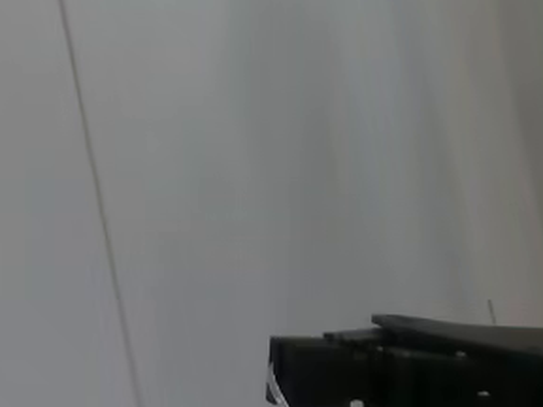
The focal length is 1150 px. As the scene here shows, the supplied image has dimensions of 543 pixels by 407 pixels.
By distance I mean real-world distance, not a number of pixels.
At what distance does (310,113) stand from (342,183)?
0.074 meters

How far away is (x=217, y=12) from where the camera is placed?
86.0 centimetres

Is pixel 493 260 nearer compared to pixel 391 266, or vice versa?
pixel 391 266

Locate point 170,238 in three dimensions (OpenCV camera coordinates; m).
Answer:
(-0.065, 0.023, 0.742)

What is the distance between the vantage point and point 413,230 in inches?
45.14

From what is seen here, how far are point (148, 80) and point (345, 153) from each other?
12.50 inches

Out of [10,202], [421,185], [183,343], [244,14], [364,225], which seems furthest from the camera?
[421,185]

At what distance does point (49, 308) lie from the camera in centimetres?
61.9

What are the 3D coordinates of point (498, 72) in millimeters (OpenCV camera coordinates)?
(304, -177, 1563)

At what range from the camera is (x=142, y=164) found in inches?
28.63

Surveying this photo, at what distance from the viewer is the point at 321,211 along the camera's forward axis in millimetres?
962

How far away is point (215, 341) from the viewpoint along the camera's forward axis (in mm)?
770

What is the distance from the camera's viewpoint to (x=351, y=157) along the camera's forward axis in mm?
1043

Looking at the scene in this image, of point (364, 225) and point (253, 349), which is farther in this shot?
point (364, 225)

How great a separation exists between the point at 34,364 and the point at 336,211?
1.433 ft

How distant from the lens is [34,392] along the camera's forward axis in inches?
23.45

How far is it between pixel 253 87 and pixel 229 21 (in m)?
0.055

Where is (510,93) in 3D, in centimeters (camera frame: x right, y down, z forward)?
(32.5, -15.2, 159.5)

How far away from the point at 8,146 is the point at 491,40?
1.057 metres

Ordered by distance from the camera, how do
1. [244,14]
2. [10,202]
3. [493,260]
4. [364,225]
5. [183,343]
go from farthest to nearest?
[493,260] → [364,225] → [244,14] → [183,343] → [10,202]

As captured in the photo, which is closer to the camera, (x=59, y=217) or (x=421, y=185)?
(x=59, y=217)

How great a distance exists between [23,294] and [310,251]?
0.363m

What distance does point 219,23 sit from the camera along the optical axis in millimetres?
860
